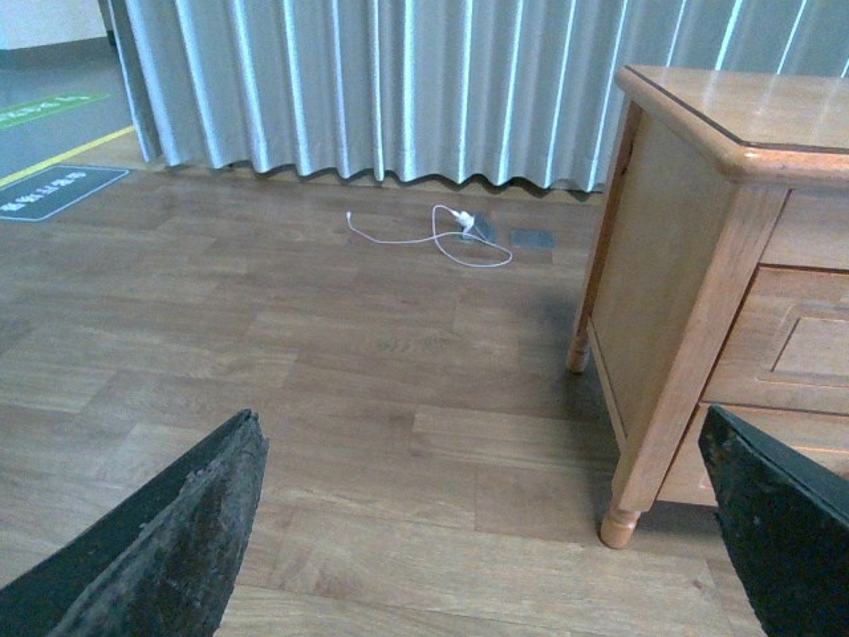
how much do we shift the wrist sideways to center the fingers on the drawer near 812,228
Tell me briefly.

Around 29.3 cm to the right.

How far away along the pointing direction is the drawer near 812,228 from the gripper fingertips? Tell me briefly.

I'd say 31.2 cm.

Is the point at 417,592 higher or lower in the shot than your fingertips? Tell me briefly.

In the shot, the point at 417,592 appears lower than the fingertips.

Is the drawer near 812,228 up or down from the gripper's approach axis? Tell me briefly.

Move the gripper down.

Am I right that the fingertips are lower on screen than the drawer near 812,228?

Yes.

